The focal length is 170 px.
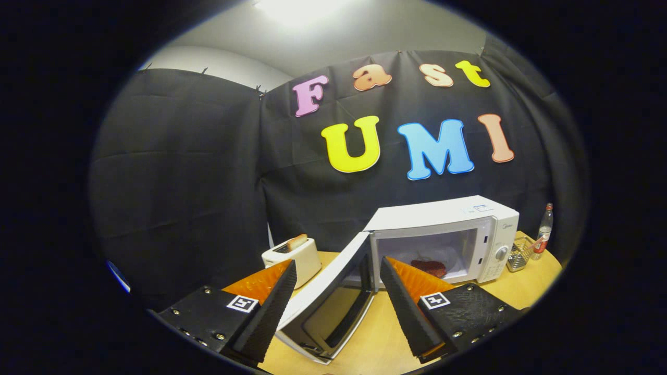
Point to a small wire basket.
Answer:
(519, 255)

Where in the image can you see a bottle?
(543, 232)

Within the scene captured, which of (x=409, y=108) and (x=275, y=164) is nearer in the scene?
(x=409, y=108)

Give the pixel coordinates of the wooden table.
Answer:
(521, 291)

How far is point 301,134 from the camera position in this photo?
0.93 metres

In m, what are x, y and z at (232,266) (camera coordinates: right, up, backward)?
(-0.569, -0.443, -0.701)

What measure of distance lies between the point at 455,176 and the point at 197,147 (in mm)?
1255

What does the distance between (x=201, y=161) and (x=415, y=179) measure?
3.428 feet

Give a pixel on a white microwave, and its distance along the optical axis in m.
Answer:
(464, 229), 0.292 m

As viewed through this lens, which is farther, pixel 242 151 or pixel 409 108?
pixel 242 151

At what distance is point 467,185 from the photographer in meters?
0.64

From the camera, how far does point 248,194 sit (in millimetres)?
881

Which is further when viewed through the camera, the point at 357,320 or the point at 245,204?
the point at 245,204

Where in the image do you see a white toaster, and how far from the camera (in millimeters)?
[296, 254], 508 millimeters

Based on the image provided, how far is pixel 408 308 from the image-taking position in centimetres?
7.0

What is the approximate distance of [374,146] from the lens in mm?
791

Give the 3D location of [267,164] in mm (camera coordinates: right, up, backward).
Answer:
(-440, 208, -968)

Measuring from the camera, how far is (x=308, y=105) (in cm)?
90.6

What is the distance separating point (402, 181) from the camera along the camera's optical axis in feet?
2.48

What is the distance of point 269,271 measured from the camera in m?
0.12

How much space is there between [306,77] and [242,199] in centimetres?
101.9

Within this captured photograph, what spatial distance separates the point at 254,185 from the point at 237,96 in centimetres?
71.1
